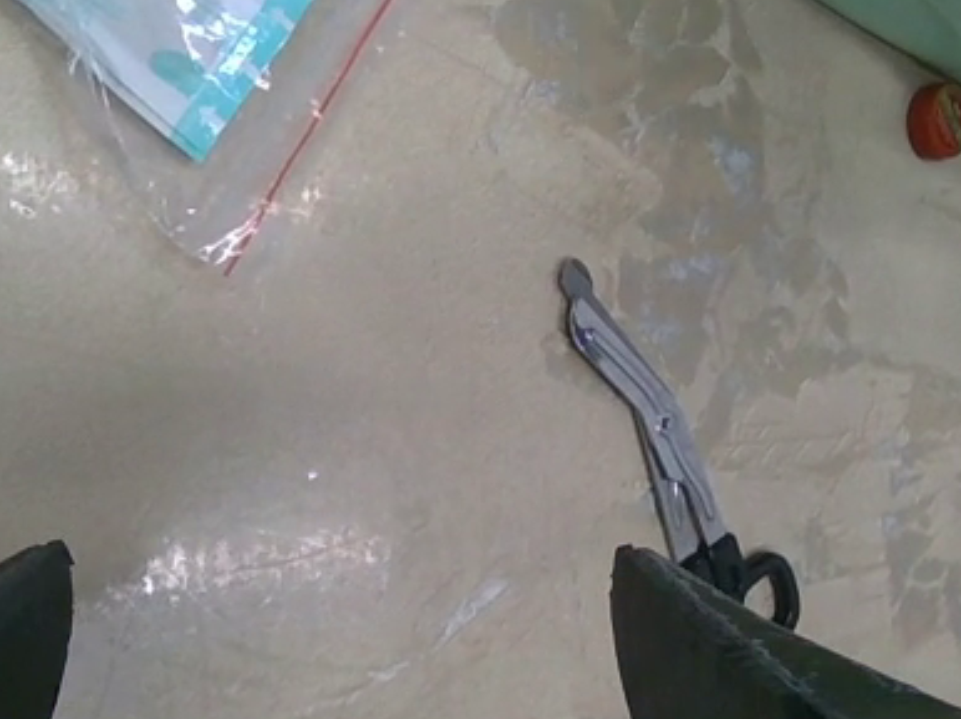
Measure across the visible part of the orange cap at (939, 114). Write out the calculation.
Physical size: about 2.5 cm
Edges: (939, 83), (939, 160)
Size in pixels = 160 - 83 = 77 px
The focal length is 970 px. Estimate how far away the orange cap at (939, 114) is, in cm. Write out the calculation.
Distance = focal length * physical size / size in pixels = 970 * 2.5 / 77 = 31.5 cm
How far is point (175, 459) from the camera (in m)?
0.210
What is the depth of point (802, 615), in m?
0.319
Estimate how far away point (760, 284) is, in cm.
29.6
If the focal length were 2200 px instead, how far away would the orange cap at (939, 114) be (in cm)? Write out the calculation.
Distance = focal length * physical size / size in pixels = 2200 * 2.5 / 77 = 71.4 cm
